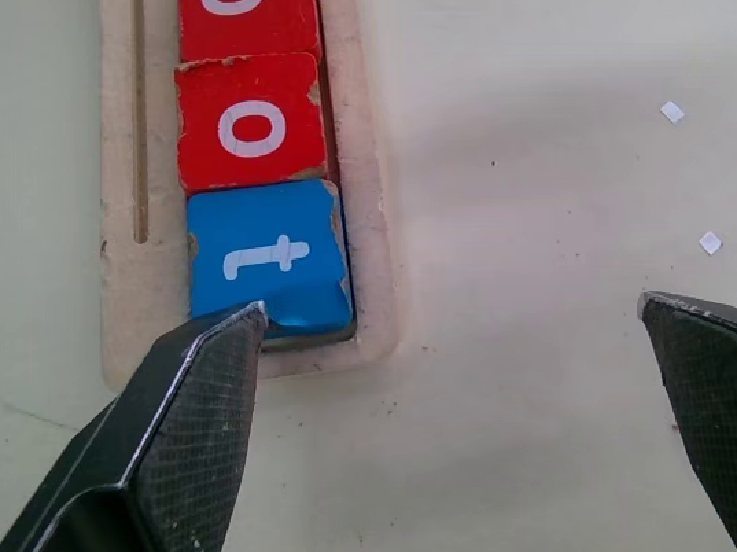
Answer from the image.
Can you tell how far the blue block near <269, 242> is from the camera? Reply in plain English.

It's roughly 109 mm from the lens.

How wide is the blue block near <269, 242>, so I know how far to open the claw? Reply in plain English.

I'd estimate 30 mm.

